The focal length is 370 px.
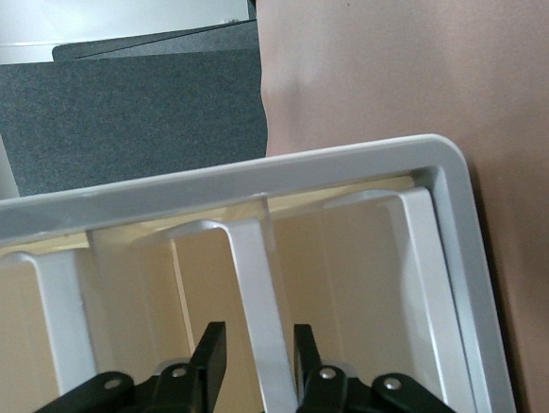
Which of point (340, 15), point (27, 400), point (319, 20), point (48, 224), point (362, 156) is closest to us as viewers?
point (48, 224)

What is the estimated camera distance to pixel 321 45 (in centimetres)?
28.9

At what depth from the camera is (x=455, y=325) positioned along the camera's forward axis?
0.472 ft

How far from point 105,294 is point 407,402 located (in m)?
0.103

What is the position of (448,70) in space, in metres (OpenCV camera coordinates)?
(0.074, -0.058, 0.155)

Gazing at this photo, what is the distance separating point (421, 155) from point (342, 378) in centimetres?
8.5

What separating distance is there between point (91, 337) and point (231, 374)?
9.0cm

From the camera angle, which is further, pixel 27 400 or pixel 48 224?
pixel 27 400

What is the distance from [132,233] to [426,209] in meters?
0.117

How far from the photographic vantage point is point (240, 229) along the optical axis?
0.420ft

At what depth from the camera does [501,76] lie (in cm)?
12.9

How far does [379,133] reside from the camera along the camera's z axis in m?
0.220

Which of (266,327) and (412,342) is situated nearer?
(266,327)

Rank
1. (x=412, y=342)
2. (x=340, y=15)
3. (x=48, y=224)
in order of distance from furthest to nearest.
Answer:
(x=340, y=15), (x=412, y=342), (x=48, y=224)

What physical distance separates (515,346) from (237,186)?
4.93 inches

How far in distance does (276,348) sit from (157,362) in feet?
0.216

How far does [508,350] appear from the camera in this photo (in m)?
0.143

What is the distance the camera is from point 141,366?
147 mm

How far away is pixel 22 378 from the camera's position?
19.6 centimetres

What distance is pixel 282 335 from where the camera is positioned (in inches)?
5.09

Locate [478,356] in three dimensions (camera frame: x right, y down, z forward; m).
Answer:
(0.080, 0.059, 0.139)

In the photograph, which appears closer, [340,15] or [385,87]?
[385,87]

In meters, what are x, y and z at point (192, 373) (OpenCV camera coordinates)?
(-0.027, 0.054, 0.117)
